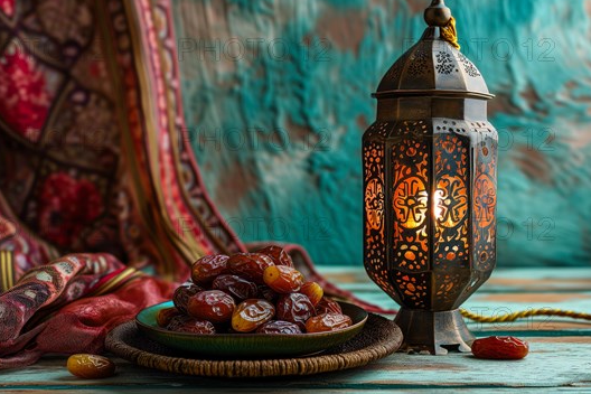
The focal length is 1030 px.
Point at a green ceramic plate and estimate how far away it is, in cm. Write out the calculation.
Location: (251, 339)
Edge pixels: (139, 328), (358, 332)
Size in the image = √((358 − 139)² + (332 − 328)²) = 219 px
Real size ≈ 15.4 cm
Depth = focal length × real size / size in the image = 1030 × 15.4 / 219 = 72.4 cm
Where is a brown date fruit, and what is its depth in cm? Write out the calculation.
Location: (499, 348)
Edge pixels: (472, 347), (528, 348)
Size in the image = √((528 − 472)² + (348 − 347)²) = 56 px
Real size ≈ 4.4 cm
Depth = focal length × real size / size in the image = 1030 × 4.4 / 56 = 80.9 cm
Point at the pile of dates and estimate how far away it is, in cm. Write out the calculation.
Location: (251, 299)
Edge pixels: (175, 297), (336, 301)
Size in the image = √((336 − 175)² + (301 − 297)²) = 161 px
Real size ≈ 12.0 cm
Depth = focal length × real size / size in the image = 1030 × 12.0 / 161 = 76.8 cm
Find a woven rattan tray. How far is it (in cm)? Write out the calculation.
Location: (320, 363)
Edge pixels: (108, 349), (399, 347)
Size in the image = √((399 − 108)² + (349 − 347)²) = 291 px
Real size ≈ 20.6 cm
Depth = focal length × real size / size in the image = 1030 × 20.6 / 291 = 72.9 cm
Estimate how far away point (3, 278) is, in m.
1.027
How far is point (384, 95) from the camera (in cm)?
82.3
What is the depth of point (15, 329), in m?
0.817
